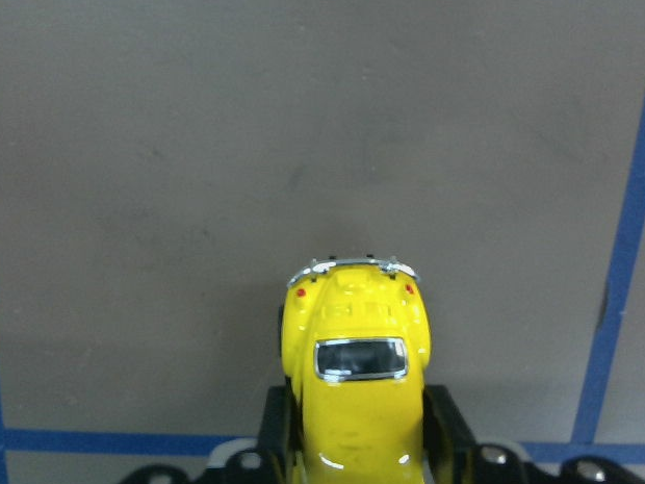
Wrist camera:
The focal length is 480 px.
Query: Please give distance of pixel 5,277 from pixel 237,339. Measure in cm. No need to be exact. Just the number.
Result: 9
Query: I'd like the distance from the camera to pixel 129,454. Measure in cm. No need to be exact. Just the number.
Result: 19
Query: How far do you reckon pixel 161,212 is from pixel 87,254 (cm)? No need to be exact. Just the number.
Result: 3
Query: What's the distance to pixel 97,377 from the camera position (cm)? No need to be exact. Just the number.
Result: 19
Query: From the camera, how far is pixel 555,372 (cm)? No need to be exact. Just the number.
Result: 19
Query: What's the range from the camera to pixel 5,277 (cm)? No need to be exact. Just the number.
Result: 17
Query: Are the camera and pixel 161,212 separated by more than 8 cm? Write 1 for yes and 0 for no.
Result: 1
